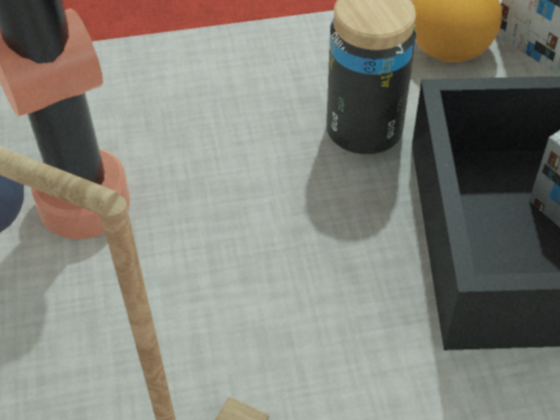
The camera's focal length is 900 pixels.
> Compute the depth of the surface at <510, 270> in camera coordinates.
about 67.7 cm
> How distant is the surface at <44, 120> from the surface at <556, 395>?
about 39.8 cm
> Which of the surface at <366, 138> and the surface at <235, 373> is at the greater distance from the camera?
the surface at <366, 138>
> Estimate the camera's range to the jar at pixel <369, 68>.
about 67.6 cm
> From the camera, how far is the surface at <395, 290>?
about 67.1 cm
